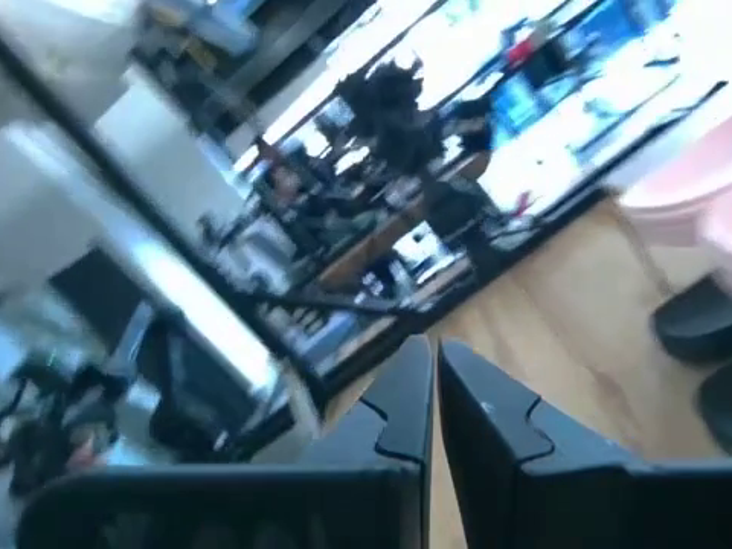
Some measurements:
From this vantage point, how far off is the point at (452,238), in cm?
79.0 cm

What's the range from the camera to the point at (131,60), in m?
3.124 m

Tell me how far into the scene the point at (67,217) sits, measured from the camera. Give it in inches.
134.4 in

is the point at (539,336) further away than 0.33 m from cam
Yes

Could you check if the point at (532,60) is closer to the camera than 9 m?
Yes

